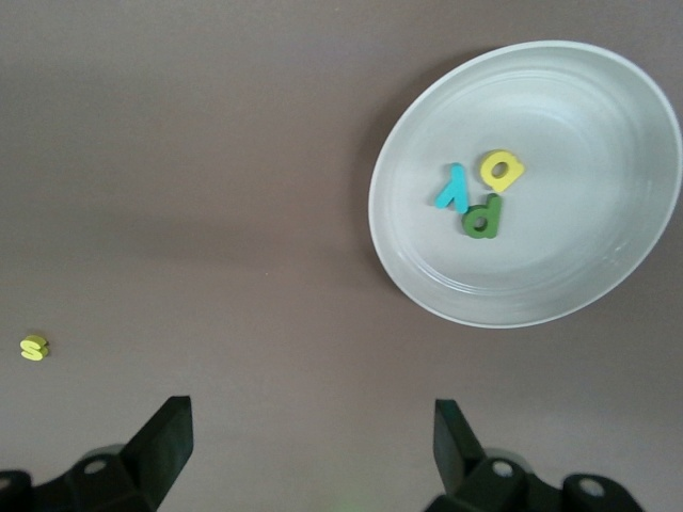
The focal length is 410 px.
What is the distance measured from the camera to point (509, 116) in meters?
0.27

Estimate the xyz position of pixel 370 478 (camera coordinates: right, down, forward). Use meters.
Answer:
(0.029, 0.240, 0.446)

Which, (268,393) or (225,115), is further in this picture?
(268,393)

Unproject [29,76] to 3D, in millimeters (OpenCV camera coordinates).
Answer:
(-215, -124, 279)

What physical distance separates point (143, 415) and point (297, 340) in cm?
20.0

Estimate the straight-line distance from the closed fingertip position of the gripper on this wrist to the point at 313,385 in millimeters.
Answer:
236

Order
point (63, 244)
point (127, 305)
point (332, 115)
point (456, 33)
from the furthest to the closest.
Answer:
point (127, 305), point (63, 244), point (332, 115), point (456, 33)

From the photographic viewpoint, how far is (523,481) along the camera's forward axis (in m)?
0.10

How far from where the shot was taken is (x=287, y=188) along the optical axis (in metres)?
0.30

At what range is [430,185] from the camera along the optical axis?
11.40 inches

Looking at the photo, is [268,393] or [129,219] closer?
[129,219]

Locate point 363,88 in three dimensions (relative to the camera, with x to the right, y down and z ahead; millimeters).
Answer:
(12, -110, 268)

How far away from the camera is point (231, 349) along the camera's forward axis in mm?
378

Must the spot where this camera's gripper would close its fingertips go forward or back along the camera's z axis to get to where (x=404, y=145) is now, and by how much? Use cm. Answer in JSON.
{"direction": "forward", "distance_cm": 10.8}

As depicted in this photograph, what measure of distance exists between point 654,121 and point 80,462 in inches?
12.64

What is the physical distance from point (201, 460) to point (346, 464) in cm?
16.2

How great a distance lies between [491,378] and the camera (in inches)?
14.59

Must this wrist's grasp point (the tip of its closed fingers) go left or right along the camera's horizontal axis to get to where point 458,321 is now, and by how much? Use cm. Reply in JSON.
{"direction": "right", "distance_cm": 9.9}

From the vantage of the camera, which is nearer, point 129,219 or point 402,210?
point 402,210

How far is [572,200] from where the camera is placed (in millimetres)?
289

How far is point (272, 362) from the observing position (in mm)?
382

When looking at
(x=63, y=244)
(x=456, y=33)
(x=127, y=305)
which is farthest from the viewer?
(x=127, y=305)

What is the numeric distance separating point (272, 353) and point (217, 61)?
0.24m

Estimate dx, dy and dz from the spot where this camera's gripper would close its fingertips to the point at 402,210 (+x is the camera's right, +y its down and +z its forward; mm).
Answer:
(53, -93, 133)

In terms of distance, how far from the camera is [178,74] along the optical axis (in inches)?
10.71

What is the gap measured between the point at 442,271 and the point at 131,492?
26.0 cm

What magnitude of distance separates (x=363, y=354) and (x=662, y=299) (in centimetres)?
24.4
